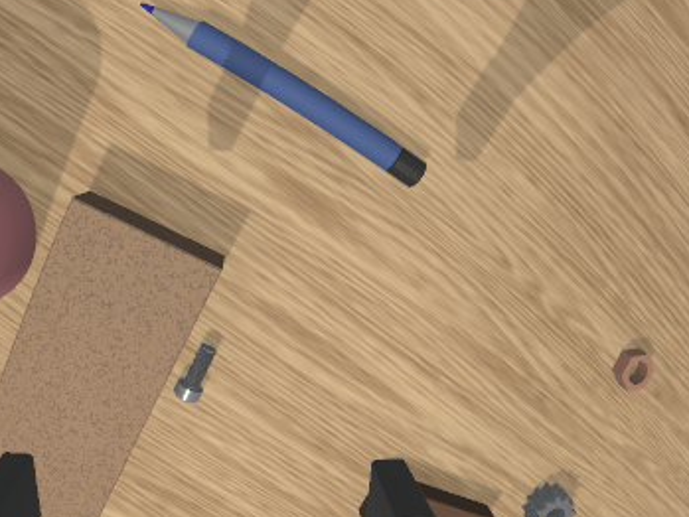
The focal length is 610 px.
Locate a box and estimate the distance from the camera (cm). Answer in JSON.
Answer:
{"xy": [95, 354], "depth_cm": 22.8}

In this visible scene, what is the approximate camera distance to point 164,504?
0.278m

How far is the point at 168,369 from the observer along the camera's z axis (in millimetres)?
234

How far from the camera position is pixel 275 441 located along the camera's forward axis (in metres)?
0.280

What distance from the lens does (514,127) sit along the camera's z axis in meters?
0.269

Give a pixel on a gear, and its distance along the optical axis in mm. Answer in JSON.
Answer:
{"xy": [543, 504], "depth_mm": 297}

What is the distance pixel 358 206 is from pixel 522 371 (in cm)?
11.7

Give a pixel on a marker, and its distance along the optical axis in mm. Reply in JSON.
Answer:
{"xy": [295, 95], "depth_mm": 239}

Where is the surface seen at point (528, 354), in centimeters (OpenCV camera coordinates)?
(9.2, 4.5, 29.2)

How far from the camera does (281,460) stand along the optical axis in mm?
282

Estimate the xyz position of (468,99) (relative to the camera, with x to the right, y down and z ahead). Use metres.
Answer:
(0.056, -0.071, 0.264)

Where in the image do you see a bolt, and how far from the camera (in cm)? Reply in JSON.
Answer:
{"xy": [196, 375], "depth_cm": 25.7}

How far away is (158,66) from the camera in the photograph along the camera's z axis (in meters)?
0.240

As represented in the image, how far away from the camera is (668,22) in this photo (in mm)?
272

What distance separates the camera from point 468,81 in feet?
0.860
